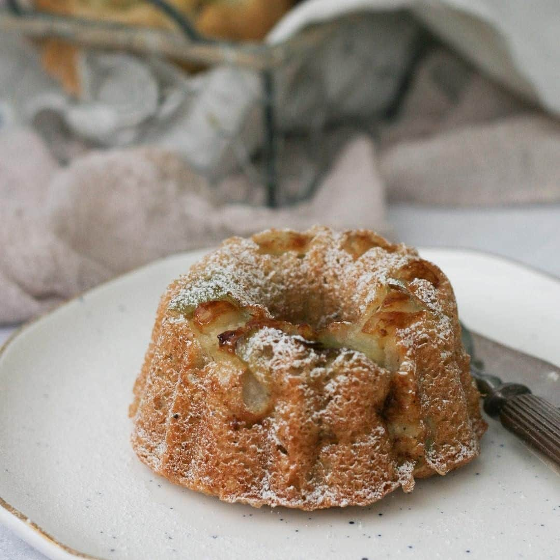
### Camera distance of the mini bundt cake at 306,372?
The camera is 35.5 centimetres from the mini bundt cake at 306,372.

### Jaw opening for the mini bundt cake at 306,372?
Just about 9.3 centimetres.

